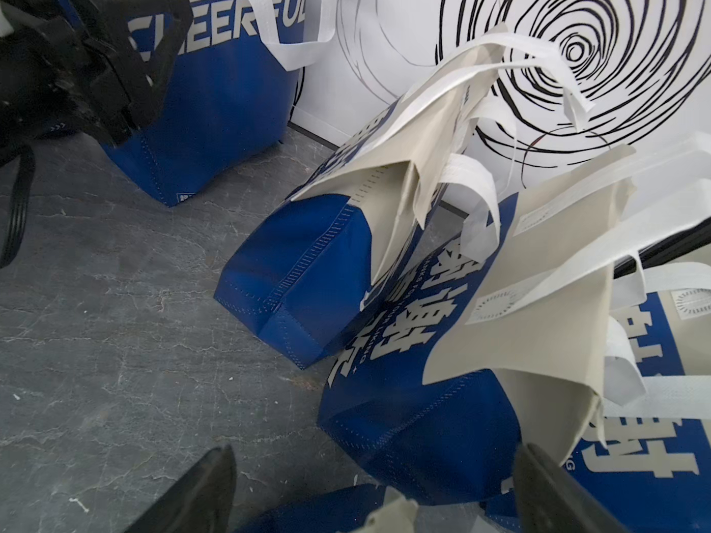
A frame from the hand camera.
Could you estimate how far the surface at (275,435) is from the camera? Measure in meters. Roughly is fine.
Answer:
0.31 meters
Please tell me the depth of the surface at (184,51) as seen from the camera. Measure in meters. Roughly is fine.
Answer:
0.29 meters
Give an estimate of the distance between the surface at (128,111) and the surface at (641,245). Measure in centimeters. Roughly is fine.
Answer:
28 centimeters
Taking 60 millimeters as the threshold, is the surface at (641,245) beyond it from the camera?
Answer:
yes
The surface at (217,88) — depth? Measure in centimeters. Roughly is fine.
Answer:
33 centimeters
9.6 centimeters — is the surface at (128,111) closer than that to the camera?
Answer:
no
